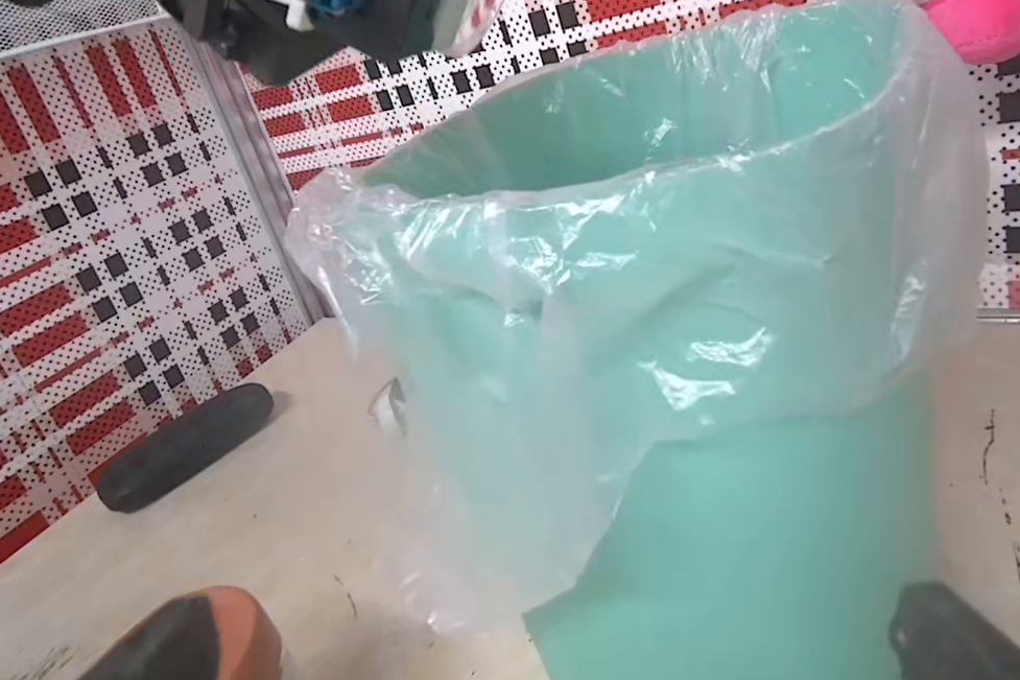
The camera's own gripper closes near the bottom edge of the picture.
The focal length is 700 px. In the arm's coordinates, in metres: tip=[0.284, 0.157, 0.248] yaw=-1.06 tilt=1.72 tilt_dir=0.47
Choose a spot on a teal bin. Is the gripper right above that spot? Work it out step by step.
Teal bin: pixel (735, 611)
Spot straight below the gripper: below the image
Error right in the image ~ 0.031 m
Error up in the image ~ 0.123 m
Image right, in the arm's axes = (cos(yaw), sin(yaw)) = (cos(-1.06), sin(-1.06)) = (0.489, -0.872)
Image up, in the arm's axes = (-sin(yaw), cos(yaw)) = (0.872, 0.489)
Move = error right * image right + error up * image up = 0.031 * (0.489, -0.872) + 0.123 * (0.872, 0.489) = (0.122, 0.033) m
Target = tip + move = (0.284, 0.157) + (0.122, 0.033) = (0.406, 0.190) m
Distance to move = sqrt(0.122**2 + 0.033**2) = 0.126 m
Lined up (within 0.02 m)? 0.126 >= 0.02, so no
